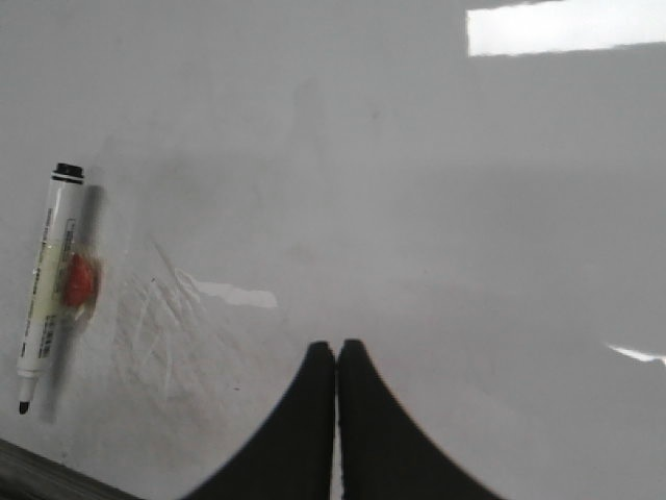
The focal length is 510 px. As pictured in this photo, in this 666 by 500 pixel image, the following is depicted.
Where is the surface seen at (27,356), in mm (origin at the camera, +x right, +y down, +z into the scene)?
(-170, 64, 282)

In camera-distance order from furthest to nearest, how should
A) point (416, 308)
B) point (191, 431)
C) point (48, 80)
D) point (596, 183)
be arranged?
1. point (48, 80)
2. point (191, 431)
3. point (416, 308)
4. point (596, 183)

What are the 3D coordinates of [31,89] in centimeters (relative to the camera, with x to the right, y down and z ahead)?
(-19.6, -9.6, 32.9)

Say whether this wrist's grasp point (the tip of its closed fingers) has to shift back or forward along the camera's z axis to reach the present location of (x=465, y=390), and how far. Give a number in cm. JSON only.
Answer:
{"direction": "forward", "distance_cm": 10.0}

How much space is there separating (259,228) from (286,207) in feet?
0.06

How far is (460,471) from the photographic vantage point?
66 millimetres

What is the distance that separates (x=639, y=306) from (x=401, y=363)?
97 mm

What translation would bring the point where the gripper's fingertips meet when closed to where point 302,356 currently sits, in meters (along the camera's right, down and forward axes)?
(-0.018, 0.025, 0.130)

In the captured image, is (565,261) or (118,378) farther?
(118,378)

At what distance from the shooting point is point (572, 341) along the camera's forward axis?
20.3 cm

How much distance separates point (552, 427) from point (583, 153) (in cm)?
11.0

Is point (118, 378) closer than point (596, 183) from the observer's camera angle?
No

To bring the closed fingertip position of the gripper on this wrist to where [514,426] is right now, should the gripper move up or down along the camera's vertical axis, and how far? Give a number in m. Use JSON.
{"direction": "down", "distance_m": 0.044}

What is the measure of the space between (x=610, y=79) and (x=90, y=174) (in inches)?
10.93

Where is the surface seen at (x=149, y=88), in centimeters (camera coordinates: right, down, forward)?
(-10.8, -8.7, 29.4)

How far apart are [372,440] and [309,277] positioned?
176 mm

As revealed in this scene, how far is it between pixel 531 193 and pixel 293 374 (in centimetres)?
13.7

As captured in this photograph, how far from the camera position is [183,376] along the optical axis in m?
0.27

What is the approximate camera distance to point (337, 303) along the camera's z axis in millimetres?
242

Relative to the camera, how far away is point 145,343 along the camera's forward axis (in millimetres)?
283

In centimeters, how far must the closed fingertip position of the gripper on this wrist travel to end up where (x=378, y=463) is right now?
4.9

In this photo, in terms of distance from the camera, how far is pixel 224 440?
0.851 ft

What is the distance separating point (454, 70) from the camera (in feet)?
0.75

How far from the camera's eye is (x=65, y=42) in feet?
1.05

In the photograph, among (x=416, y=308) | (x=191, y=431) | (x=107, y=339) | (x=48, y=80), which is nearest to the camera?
(x=416, y=308)

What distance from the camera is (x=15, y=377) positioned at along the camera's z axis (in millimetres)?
318
